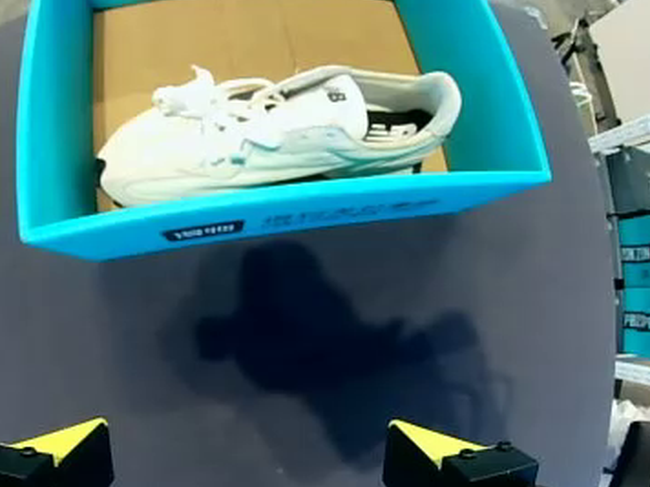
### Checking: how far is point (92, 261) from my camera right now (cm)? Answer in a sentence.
The distance from the camera to point (92, 261) is 30.1 cm.

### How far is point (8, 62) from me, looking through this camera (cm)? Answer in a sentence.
In this image, the depth of point (8, 62) is roughly 29.4 cm.

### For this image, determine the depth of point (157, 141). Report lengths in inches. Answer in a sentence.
Point (157, 141) appears at a camera distance of 10.2 in.

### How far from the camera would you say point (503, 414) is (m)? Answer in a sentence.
The distance between the lens and point (503, 414) is 0.392 m.

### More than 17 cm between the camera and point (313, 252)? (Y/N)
Y.

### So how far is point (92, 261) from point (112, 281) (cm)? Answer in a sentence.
Taking depth into account, point (92, 261) and point (112, 281) are 2.8 cm apart.

